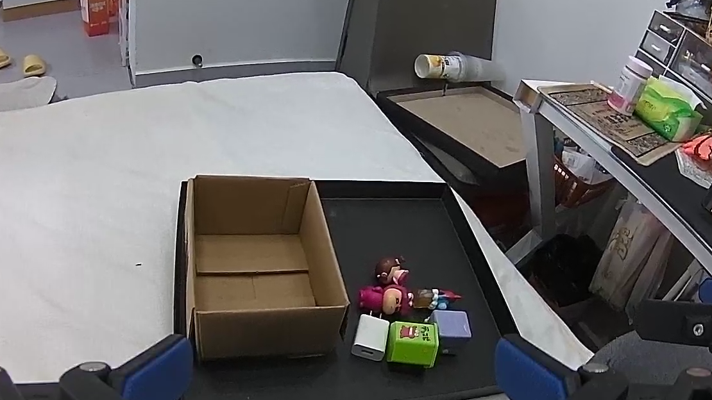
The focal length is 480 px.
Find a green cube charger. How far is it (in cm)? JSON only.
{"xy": [414, 343], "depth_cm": 49.7}
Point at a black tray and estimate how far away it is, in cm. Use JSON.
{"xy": [441, 246], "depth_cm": 68.4}
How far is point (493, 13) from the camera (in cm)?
121.0
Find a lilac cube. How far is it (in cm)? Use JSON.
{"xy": [452, 326], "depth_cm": 53.3}
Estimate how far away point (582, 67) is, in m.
1.017
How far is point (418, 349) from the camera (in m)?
0.499
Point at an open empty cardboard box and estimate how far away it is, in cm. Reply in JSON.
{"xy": [258, 272], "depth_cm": 57.0}
